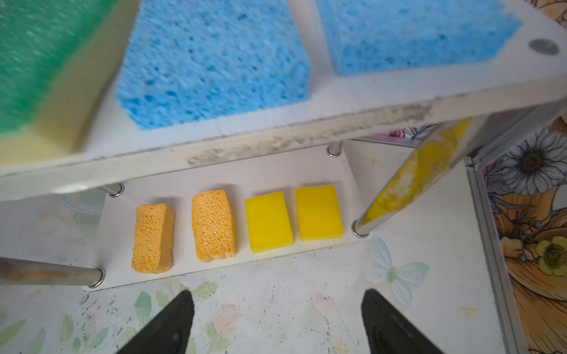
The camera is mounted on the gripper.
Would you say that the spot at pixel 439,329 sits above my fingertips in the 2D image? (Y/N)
N.
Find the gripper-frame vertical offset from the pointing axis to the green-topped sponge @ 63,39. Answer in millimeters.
Shift 103 millimeters up.
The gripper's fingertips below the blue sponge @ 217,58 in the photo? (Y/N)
Y.
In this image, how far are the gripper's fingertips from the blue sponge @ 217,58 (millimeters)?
105 millimeters in a straight line.
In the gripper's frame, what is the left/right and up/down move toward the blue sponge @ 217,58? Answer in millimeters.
You'd move 24 millimeters to the left and 95 millimeters up.
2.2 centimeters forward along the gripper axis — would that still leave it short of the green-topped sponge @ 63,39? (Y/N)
Y
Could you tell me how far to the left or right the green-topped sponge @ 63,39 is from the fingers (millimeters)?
Something like 94 millimeters to the left.
